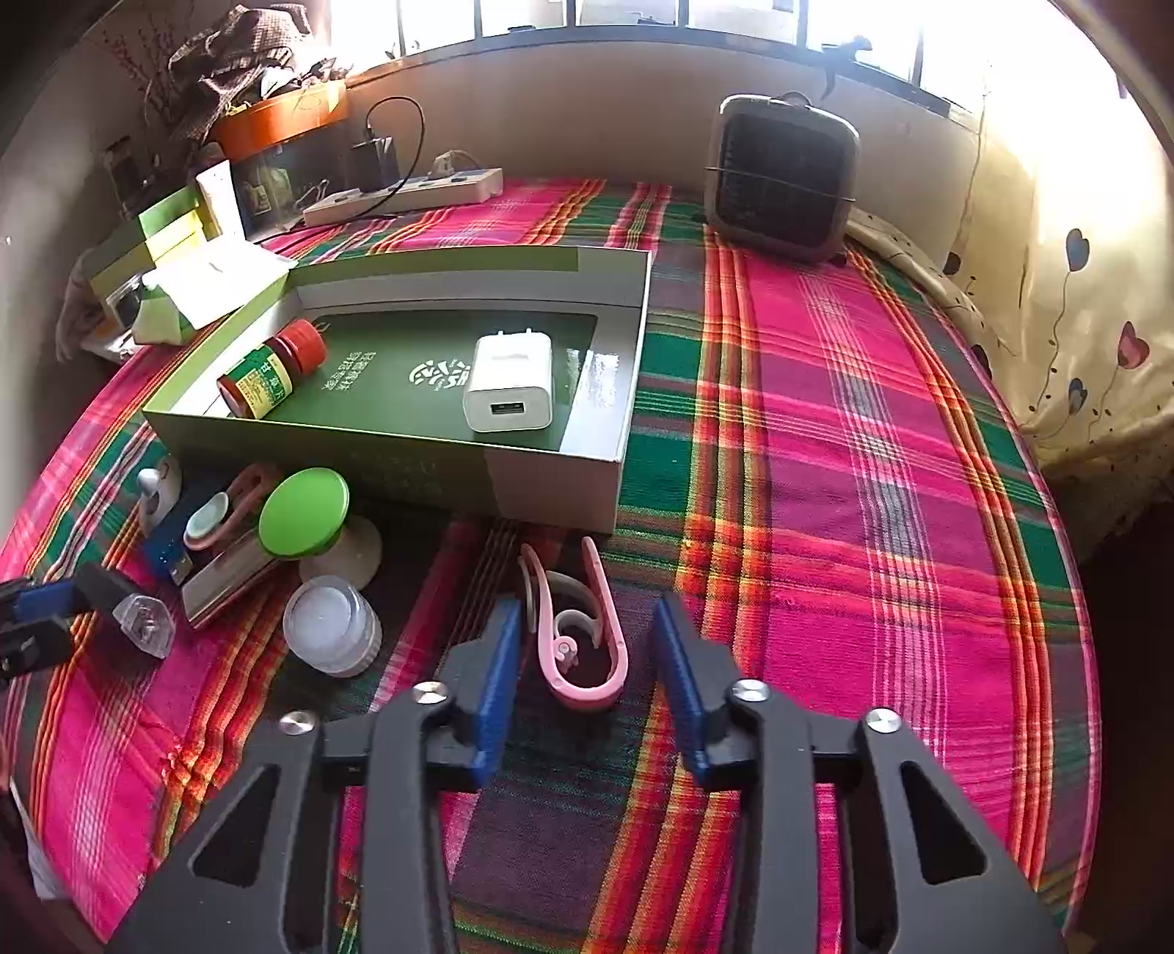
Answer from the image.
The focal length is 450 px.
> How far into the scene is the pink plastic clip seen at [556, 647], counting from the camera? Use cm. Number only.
10.8
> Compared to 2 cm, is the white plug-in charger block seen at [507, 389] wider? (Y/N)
Y.
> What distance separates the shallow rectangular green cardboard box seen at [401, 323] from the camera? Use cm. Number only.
23.2
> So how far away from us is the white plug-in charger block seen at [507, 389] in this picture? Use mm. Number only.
159
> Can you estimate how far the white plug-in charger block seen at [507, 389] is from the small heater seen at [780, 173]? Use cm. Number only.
28.6
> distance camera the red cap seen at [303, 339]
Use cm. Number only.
18.3
